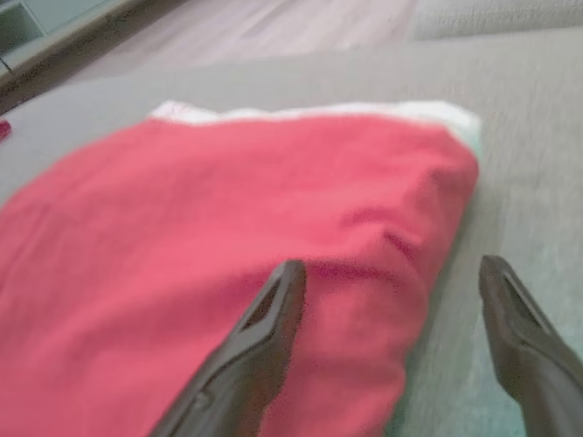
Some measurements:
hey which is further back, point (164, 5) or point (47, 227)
point (164, 5)
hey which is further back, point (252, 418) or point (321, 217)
point (321, 217)
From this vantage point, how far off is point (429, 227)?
roughly 4 inches
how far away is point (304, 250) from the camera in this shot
roughly 4 inches
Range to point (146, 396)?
roughly 4 inches
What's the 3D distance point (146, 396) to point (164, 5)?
roughly 112 inches
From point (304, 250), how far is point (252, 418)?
roughly 2 inches
